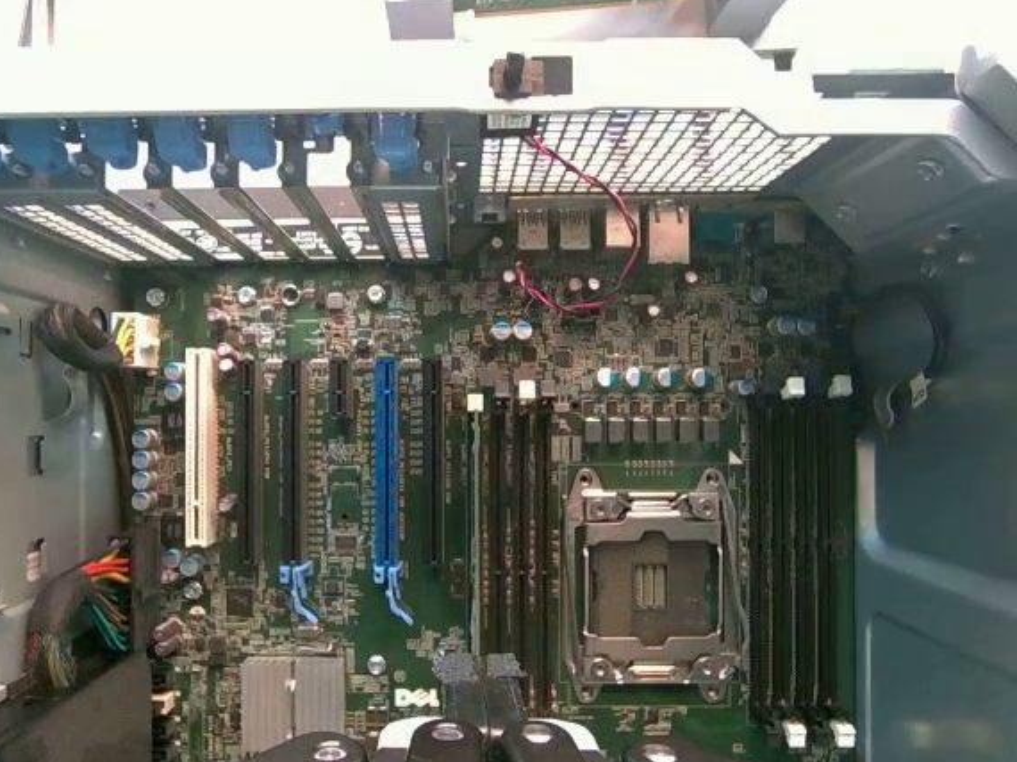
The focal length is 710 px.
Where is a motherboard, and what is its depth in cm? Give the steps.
Position in the image: (407, 466)
Edges: (136, 508), (853, 504)
Size in the image = √((853 - 136)² + (508 - 504)²) = 717 px
Actual size ≈ 31.8 cm
Distance = focal length × actual size / size in the image = 710 × 31.8 / 717 = 31.5 cm
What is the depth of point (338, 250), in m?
0.29
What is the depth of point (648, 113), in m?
0.20
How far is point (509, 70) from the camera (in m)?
0.16
